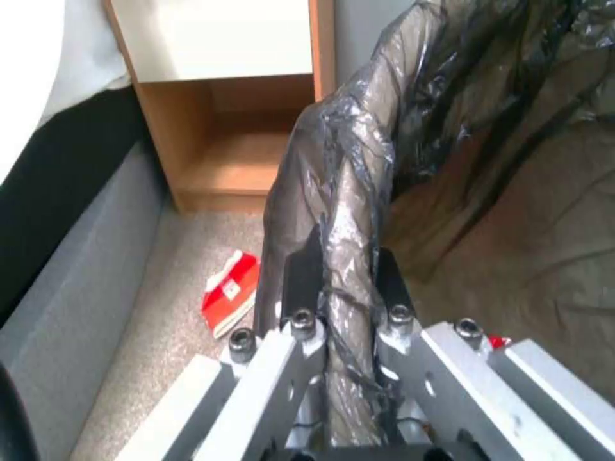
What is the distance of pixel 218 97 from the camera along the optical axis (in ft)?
3.169

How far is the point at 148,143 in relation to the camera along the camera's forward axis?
770 mm

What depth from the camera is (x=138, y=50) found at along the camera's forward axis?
61.8cm

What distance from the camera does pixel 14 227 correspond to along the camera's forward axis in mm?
442

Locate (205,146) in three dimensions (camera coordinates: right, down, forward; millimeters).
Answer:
(-287, -184, 886)

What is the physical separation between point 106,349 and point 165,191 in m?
0.368

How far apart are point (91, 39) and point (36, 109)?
332 mm

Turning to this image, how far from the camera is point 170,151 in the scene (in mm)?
773

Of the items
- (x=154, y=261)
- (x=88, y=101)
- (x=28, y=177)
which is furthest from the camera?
(x=154, y=261)

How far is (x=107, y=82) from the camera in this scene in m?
0.590

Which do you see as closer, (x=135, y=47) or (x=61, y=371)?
(x=61, y=371)

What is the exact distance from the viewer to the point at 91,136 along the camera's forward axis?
0.576 metres

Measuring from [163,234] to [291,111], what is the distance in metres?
0.458

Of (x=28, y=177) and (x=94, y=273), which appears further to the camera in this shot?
(x=94, y=273)

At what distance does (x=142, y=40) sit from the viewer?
60.7 cm

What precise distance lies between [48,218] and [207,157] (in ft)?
1.348

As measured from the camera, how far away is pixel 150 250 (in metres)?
0.759

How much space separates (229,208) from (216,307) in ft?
0.803

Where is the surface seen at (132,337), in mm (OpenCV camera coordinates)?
(-355, 161, 633)

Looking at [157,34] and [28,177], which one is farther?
[157,34]

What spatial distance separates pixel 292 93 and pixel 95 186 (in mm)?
557

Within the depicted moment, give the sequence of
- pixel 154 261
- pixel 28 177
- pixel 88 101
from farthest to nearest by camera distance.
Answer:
1. pixel 154 261
2. pixel 88 101
3. pixel 28 177

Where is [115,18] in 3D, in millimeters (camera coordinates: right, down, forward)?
(-366, -308, 592)
